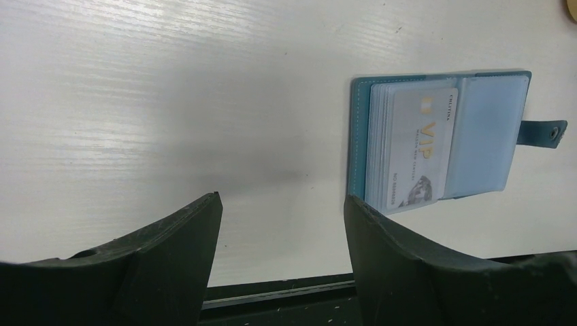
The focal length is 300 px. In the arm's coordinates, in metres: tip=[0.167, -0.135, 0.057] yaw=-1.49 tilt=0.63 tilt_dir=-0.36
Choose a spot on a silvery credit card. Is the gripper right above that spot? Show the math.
Silvery credit card: at (423, 106)
Going straight down, the gripper lands at: (263, 167)
Error right in the picture ~ 0.110 m
Error up in the picture ~ 0.038 m
Picture right, in the arm's axes = (cos(yaw), sin(yaw)) = (cos(-1.49), sin(-1.49)) = (0.081, -0.997)
Picture up, in the arm's axes = (-sin(yaw), cos(yaw)) = (0.997, 0.081)
Move = error right * picture right + error up * picture up = 0.110 * (0.081, -0.997) + 0.038 * (0.997, 0.081) = (0.047, -0.107) m
Target = tip + move = (0.167, -0.135) + (0.047, -0.107) = (0.214, -0.242) m
Length of the move = sqrt(0.047**2 + (-0.107)**2) = 0.117 m
Lined up (within 0.02 m)? 0.117 >= 0.02, so no
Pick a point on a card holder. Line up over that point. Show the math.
Card holder: at (489, 129)
Going straight down, the gripper lands at: (263, 167)
Error right in the picture ~ 0.177 m
Error up in the picture ~ 0.018 m
Picture right, in the arm's axes = (cos(yaw), sin(yaw)) = (cos(-1.49), sin(-1.49)) = (0.081, -0.997)
Picture up, in the arm's axes = (-sin(yaw), cos(yaw)) = (0.997, 0.081)
Move = error right * picture right + error up * picture up = 0.177 * (0.081, -0.997) + 0.018 * (0.997, 0.081) = (0.032, -0.175) m
Target = tip + move = (0.167, -0.135) + (0.032, -0.175) = (0.199, -0.310) m
Length of the move = sqrt(0.032**2 + (-0.175)**2) = 0.178 m
Lined up already (within 0.02 m)? 0.178 >= 0.02, so no
